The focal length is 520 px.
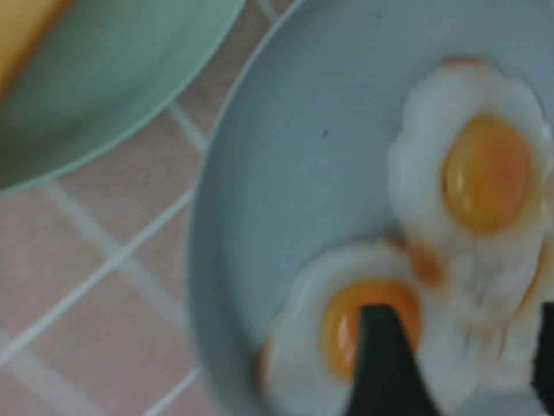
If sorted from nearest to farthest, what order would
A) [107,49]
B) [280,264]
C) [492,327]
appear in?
[107,49]
[280,264]
[492,327]

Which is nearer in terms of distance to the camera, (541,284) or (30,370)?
(30,370)

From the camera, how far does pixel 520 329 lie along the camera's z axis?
0.679 ft

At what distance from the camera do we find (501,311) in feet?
0.654

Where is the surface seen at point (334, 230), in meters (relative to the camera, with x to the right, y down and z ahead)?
(0.019, 0.008, 0.178)

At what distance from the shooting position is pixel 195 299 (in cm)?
15.5

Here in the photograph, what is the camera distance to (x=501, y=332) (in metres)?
0.200

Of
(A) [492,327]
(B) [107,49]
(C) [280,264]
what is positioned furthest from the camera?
(A) [492,327]

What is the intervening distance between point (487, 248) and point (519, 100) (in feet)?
0.182

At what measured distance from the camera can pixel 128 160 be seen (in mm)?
149

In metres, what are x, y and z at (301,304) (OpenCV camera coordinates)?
(0.008, 0.032, 0.176)

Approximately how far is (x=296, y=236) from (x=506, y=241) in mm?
82

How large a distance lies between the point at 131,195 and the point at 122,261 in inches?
0.79

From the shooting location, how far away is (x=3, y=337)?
5.66 inches

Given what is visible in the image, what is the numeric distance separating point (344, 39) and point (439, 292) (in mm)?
91

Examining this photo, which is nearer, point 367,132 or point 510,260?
point 367,132

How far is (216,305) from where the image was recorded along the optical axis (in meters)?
0.163

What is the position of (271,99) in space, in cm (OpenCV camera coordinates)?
(-0.2, -3.2, 15.6)

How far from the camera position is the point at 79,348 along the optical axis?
15.3 centimetres

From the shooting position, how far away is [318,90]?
16.4cm

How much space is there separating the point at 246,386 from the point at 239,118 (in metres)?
0.089

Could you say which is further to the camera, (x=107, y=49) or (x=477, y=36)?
(x=477, y=36)
